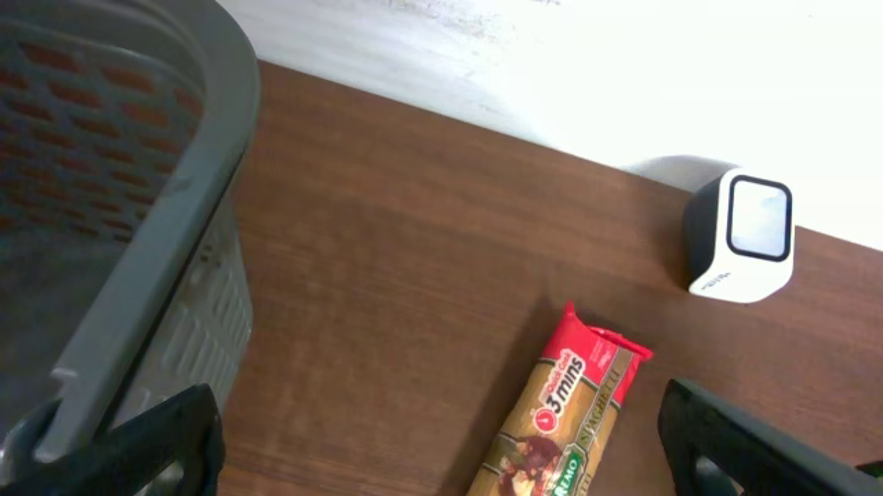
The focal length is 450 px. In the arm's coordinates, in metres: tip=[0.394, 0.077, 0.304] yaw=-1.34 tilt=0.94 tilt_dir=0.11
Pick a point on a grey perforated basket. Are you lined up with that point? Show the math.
Grey perforated basket: pixel (130, 70)
Spot straight below the gripper: (375, 461)
Gap right in the image ≈ -0.143 m
Gap up in the image ≈ 0.163 m
Image right, in the arm's axes = (cos(yaw), sin(yaw)) = (cos(-1.34), sin(-1.34)) = (0.229, -0.973)
Image up, in the arm's axes = (-sin(yaw), cos(yaw)) = (0.973, 0.229)
Move = gap right * image right + gap up * image up = -0.143 * (0.229, -0.973) + 0.163 * (0.973, 0.229) = (0.126, 0.176) m
Goal = tip + move = (0.394, 0.077) + (0.126, 0.176) = (0.520, 0.253) m
Distance to move = sqrt(0.126^2 + 0.176^2) = 0.216 m
Lined up (within 0.02 m)? 0.216 >= 0.02, so no
